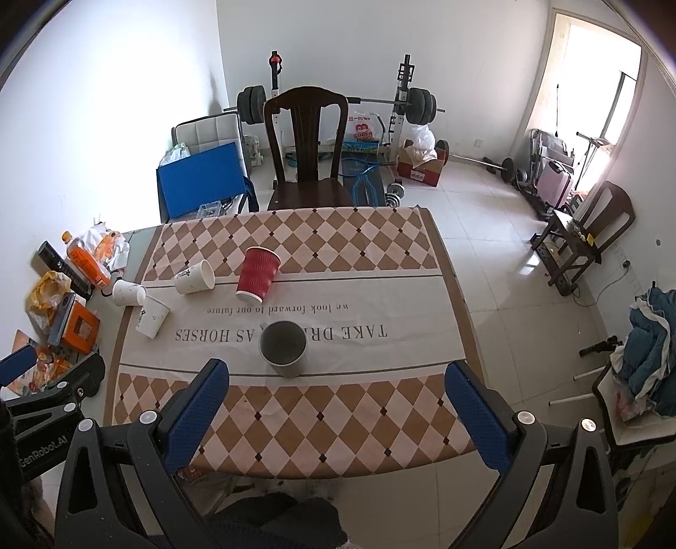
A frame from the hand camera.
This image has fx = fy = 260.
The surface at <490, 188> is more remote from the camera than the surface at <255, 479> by 1.33 m.
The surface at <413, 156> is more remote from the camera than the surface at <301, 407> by 1.45 m.
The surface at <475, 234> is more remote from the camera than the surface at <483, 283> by 0.25 m.
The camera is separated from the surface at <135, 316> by 0.54 m.
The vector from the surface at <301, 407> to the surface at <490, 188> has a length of 2.67 m.
